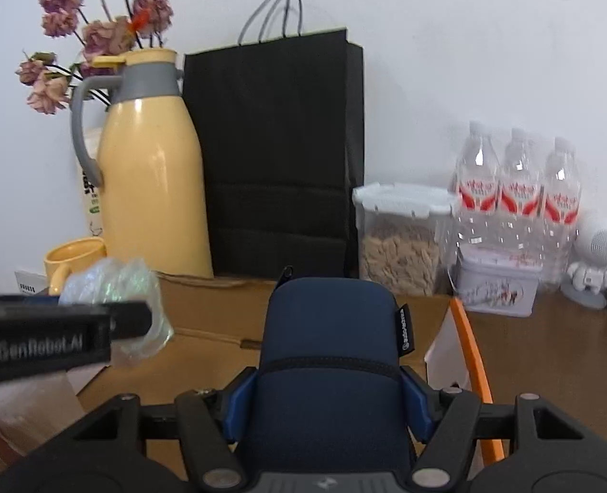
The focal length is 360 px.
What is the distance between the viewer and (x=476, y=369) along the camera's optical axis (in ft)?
0.594

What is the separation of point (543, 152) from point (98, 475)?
1.792ft

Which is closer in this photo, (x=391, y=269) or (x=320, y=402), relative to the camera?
(x=320, y=402)

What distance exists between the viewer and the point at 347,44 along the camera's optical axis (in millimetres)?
362

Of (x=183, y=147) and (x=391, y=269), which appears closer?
(x=183, y=147)

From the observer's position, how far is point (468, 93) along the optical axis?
43.8cm

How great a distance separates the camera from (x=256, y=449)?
3.77 inches

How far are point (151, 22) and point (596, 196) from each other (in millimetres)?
656

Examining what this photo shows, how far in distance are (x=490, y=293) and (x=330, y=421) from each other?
0.350 m

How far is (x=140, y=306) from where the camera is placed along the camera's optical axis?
139 mm

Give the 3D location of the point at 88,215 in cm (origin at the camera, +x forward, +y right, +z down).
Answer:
(49.1, -34.2, -5.8)

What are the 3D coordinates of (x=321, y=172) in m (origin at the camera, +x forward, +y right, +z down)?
(0.428, 0.021, -0.091)

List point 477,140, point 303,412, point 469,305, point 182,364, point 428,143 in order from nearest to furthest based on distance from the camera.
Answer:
point 303,412 < point 182,364 < point 469,305 < point 477,140 < point 428,143

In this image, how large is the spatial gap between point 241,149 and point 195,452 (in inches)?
17.56

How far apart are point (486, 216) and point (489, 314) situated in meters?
0.134

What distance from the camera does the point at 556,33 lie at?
353mm

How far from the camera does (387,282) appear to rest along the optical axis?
1.393ft

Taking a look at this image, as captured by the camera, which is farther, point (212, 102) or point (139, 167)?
point (212, 102)

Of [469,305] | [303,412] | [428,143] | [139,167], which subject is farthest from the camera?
[428,143]

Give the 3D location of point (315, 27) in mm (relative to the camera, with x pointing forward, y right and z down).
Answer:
(477, 13, -341)

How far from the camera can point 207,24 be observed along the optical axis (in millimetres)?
524

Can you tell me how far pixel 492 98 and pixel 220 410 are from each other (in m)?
0.515

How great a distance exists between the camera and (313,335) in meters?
0.127
